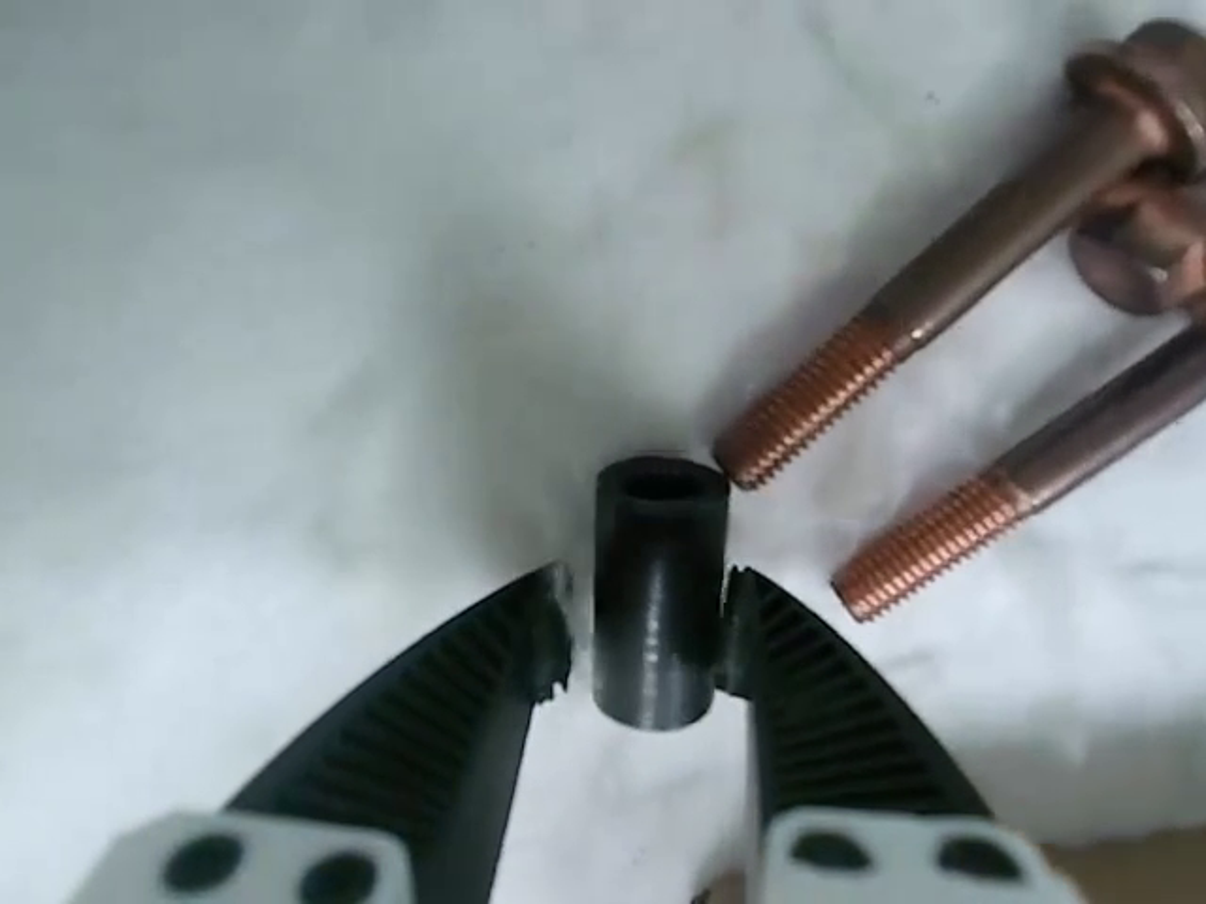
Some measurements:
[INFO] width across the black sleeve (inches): 0.7
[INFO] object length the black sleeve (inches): 1.5
